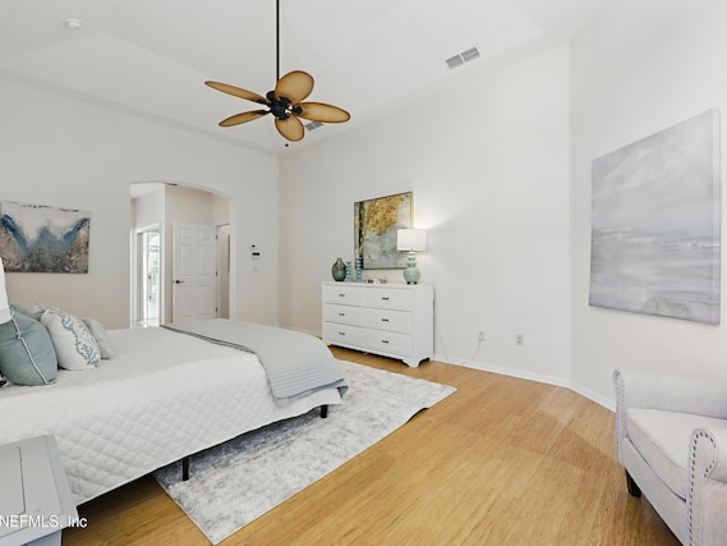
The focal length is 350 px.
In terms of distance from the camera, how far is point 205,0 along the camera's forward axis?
2885mm

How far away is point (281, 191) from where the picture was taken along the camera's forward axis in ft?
20.1

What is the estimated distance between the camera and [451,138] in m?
4.03

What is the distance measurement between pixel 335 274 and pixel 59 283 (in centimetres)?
323

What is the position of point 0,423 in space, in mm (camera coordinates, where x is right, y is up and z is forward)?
(-1387, -576, 1293)

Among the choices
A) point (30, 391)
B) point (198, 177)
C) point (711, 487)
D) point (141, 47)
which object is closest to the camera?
point (711, 487)

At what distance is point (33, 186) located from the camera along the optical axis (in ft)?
12.1

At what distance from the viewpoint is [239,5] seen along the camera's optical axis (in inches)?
118

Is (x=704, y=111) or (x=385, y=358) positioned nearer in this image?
(x=704, y=111)

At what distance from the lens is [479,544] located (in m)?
1.42

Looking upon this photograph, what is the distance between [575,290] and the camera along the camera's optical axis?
3173 millimetres

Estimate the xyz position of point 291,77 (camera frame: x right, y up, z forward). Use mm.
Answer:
(-470, 1277, 2254)

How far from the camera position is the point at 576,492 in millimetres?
1735

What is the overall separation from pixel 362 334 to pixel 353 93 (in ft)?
9.65

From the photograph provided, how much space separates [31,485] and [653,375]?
2418mm

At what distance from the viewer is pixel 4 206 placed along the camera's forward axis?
11.5 ft

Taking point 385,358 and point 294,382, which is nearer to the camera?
point 294,382

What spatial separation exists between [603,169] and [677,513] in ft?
7.95

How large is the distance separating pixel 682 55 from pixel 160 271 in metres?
7.10

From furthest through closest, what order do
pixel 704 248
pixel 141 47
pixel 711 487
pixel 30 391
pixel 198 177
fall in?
pixel 198 177 → pixel 141 47 → pixel 704 248 → pixel 30 391 → pixel 711 487

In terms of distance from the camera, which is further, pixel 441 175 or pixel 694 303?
pixel 441 175

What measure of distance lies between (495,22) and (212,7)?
245 cm

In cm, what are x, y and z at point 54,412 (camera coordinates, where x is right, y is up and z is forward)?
(-127, -57, 140)
